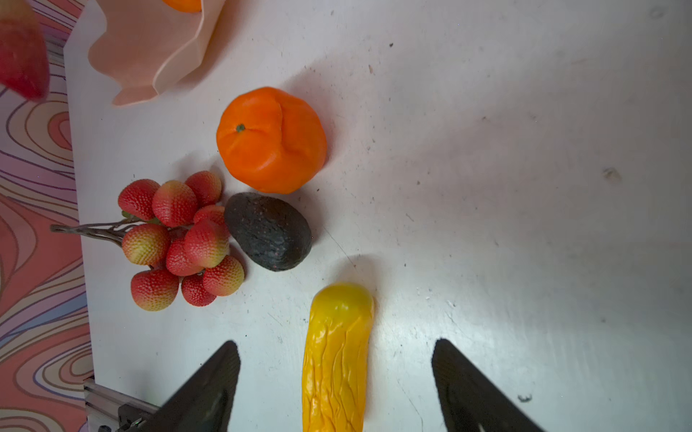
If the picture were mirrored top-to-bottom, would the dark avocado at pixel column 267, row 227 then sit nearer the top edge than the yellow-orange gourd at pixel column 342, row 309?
No
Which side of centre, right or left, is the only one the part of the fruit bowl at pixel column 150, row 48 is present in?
Left
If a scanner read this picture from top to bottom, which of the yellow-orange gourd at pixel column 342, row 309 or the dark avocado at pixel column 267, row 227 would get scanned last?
The yellow-orange gourd
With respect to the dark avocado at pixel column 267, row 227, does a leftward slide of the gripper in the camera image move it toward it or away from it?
Toward it
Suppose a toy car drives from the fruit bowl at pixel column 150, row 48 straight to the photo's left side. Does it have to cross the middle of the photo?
No
